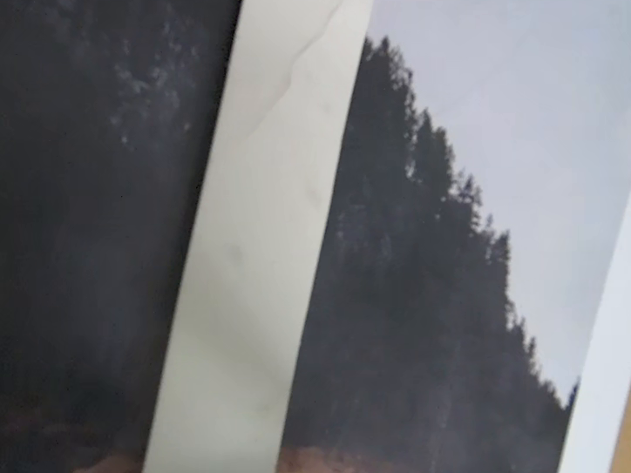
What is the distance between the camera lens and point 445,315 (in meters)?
0.127

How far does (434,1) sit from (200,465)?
9.6 cm

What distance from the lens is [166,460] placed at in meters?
0.102

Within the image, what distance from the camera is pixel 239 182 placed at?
0.106 metres

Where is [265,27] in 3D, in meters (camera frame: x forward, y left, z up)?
(0.107, 0.010, 0.035)

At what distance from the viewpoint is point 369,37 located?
0.116m

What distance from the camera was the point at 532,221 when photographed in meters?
0.136

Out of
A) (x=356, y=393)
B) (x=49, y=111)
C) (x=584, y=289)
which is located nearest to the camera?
(x=49, y=111)

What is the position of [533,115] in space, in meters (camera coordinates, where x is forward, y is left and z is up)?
(0.134, -0.046, 0.024)

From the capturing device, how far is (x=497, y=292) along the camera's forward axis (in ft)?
0.435

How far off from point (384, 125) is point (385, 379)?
0.048 metres

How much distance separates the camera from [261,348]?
4.30 inches

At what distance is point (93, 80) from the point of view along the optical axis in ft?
0.310

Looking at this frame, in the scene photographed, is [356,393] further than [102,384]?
Yes

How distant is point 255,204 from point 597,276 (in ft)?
0.288

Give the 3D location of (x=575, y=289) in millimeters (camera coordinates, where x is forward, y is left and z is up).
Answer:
(143, -60, -12)

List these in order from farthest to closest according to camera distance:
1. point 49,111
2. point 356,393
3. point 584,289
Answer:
point 584,289, point 356,393, point 49,111

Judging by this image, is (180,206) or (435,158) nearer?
(180,206)

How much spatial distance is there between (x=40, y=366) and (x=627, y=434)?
5.59 inches

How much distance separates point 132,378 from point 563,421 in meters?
0.104

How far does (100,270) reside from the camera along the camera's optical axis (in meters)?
0.096

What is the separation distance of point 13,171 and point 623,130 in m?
0.133
